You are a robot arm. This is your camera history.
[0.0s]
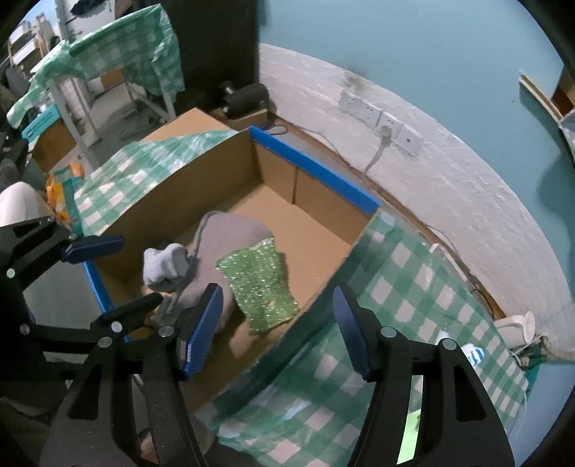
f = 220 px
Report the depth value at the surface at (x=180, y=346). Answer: Roughly 0.067 m from the viewpoint.
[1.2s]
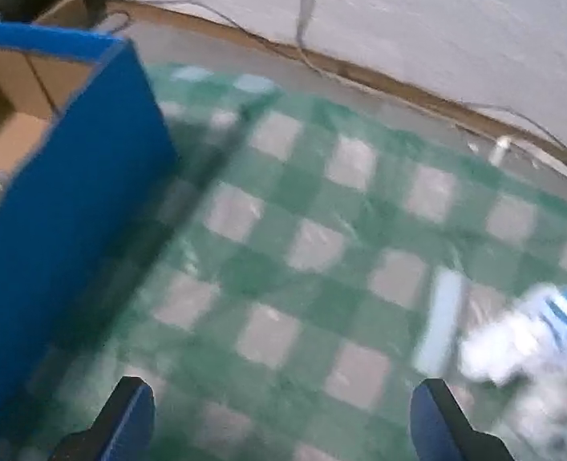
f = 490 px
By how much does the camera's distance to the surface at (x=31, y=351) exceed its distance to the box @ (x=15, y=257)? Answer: Something like 0.036 m.
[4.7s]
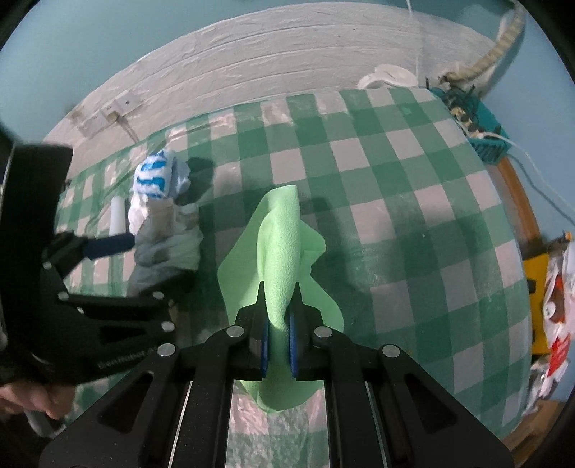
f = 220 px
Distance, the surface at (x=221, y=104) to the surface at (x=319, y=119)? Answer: Around 0.583 m.
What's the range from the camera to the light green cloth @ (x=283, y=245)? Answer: It's 0.107 m away.
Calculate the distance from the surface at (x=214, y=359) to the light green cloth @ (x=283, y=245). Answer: Around 0.061 m.
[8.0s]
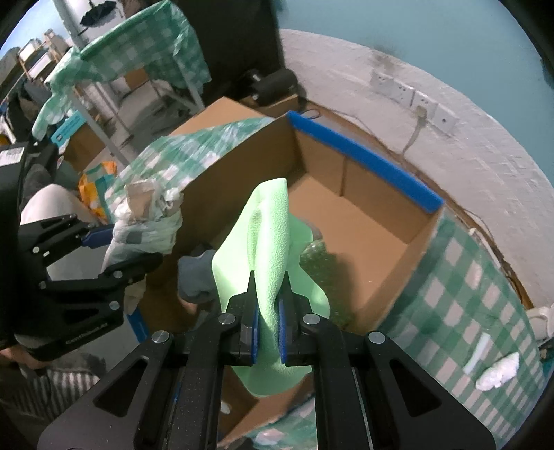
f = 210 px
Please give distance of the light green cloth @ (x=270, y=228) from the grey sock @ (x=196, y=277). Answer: roughly 0.132 m
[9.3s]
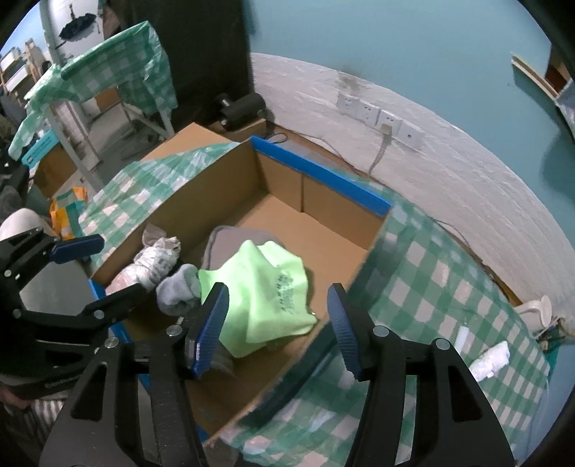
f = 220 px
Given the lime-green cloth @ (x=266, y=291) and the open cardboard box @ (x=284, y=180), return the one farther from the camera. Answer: I think the open cardboard box.
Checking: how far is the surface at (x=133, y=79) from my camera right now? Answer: 0.447 m.
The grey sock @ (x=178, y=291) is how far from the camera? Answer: Around 0.219 m.
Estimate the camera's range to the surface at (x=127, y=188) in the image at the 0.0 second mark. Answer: About 0.390 m.
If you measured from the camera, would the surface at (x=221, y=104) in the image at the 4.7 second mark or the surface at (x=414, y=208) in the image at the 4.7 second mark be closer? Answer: The surface at (x=414, y=208) in the image at the 4.7 second mark, by the look of it.
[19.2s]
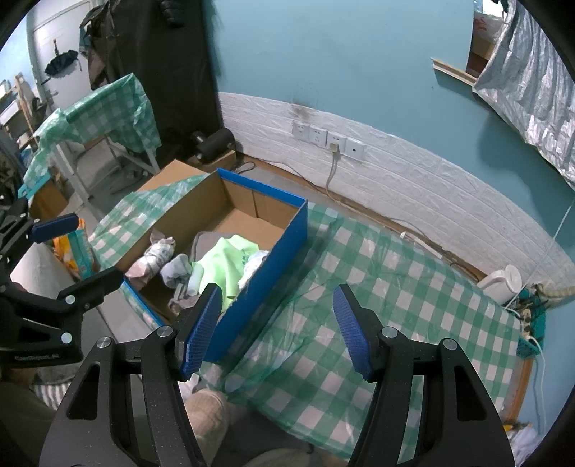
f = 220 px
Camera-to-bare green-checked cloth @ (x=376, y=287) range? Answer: Close to 0.389 m.
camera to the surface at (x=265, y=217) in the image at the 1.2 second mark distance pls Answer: 0.323 m, roughly.
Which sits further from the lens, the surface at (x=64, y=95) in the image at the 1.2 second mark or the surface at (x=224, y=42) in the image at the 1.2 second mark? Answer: The surface at (x=224, y=42) in the image at the 1.2 second mark, I'd say.
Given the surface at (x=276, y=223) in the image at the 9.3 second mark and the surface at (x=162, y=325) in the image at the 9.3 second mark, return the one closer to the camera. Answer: I'd say the surface at (x=162, y=325) in the image at the 9.3 second mark.
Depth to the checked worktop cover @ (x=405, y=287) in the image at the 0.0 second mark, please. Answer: Somewhere near 0.292 m.
